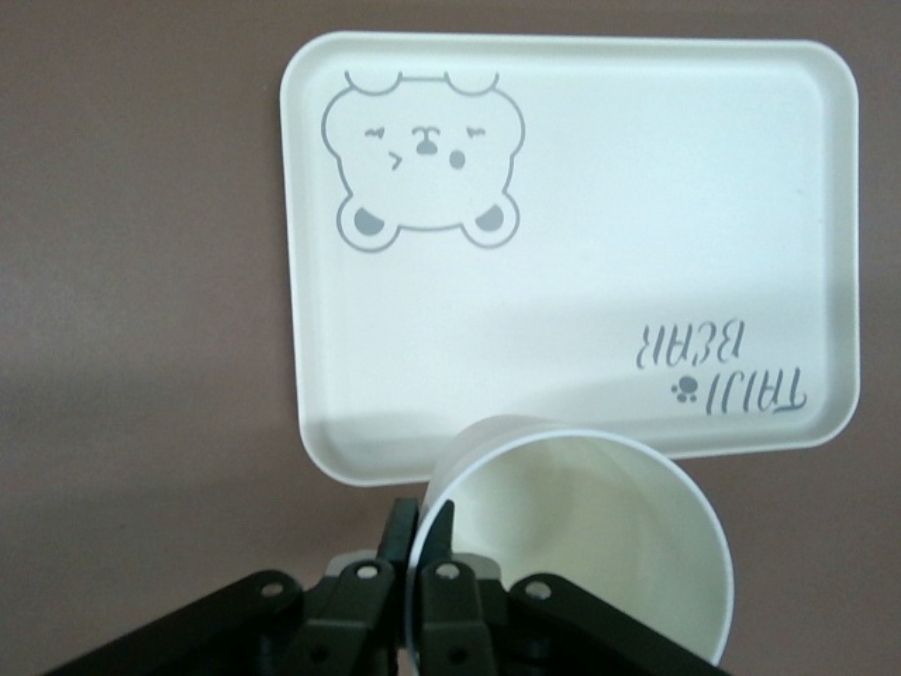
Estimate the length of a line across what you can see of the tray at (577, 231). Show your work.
Actual size ≈ 31.3 cm
Edges: (290, 258), (856, 255)
Size in the image = √((856 - 290)² + (258 - 255)²) = 566 px
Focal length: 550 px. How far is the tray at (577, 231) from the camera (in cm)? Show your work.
Distance from the camera = focal length · actual size / size in the image = 550 · 31.3 / 566 = 30.4 cm
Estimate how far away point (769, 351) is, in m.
0.307
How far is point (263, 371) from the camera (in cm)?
27.5
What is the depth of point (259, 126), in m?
0.269
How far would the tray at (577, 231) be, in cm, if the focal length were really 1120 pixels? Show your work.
Distance from the camera = focal length · actual size / size in the image = 1120 · 31.3 / 566 = 61.9 cm
